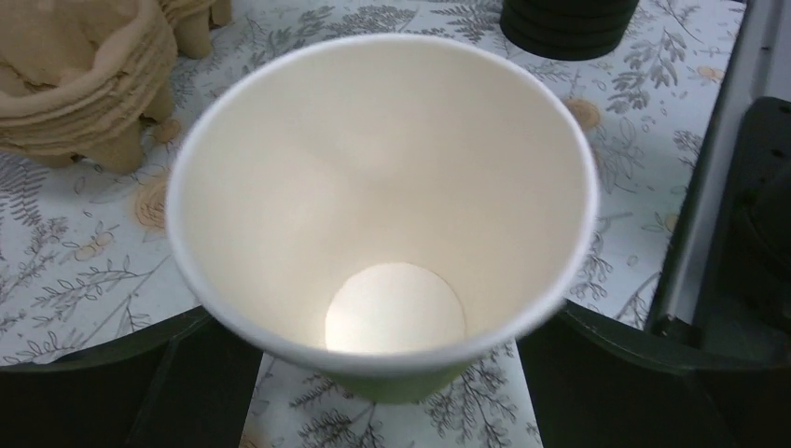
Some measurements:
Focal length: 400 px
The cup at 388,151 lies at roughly 12.9 centimeters from the camera.
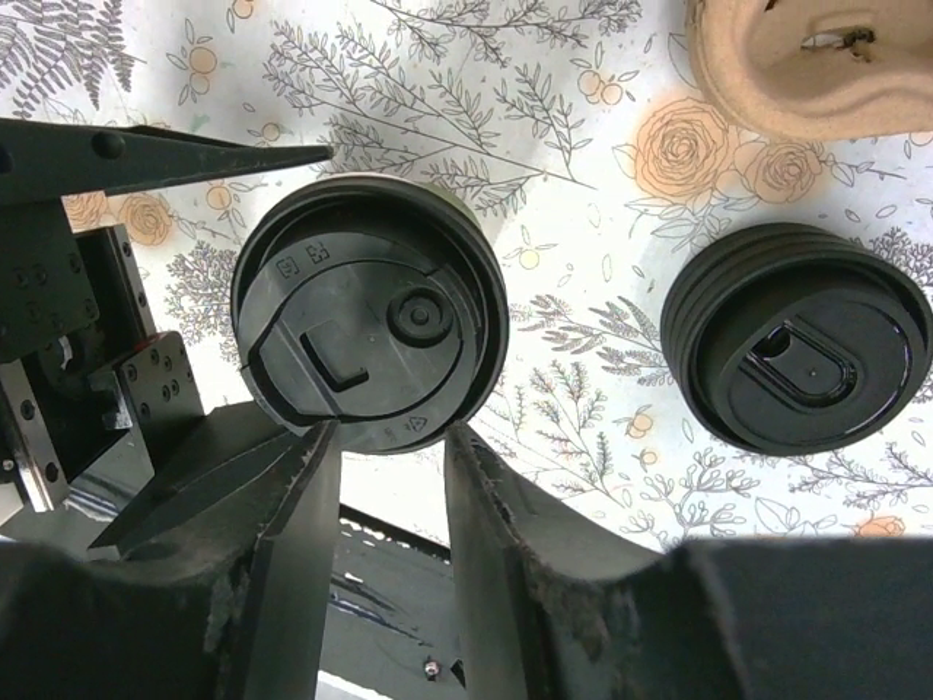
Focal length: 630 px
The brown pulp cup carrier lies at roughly 20.7 centimeters from the camera.
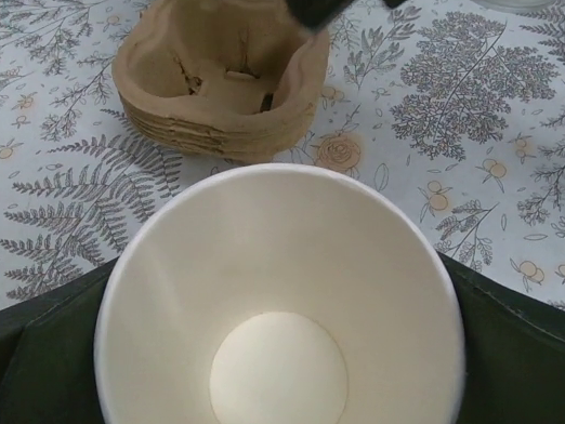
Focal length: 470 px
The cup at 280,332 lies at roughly 15.2 centimeters from the camera.
